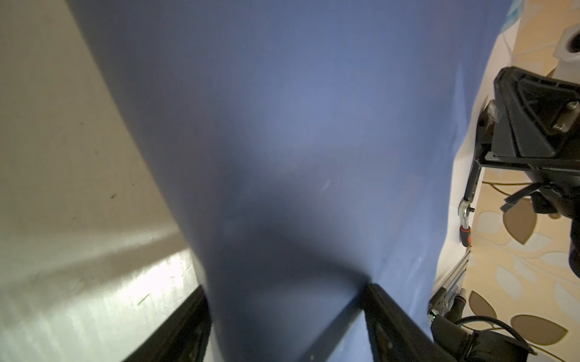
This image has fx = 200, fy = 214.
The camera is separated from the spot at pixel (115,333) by 4 in.
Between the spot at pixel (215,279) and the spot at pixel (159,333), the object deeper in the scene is the spot at pixel (215,279).
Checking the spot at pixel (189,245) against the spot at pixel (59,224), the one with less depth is the spot at pixel (59,224).
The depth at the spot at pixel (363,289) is 4 in.
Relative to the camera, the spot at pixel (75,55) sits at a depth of 3 in.
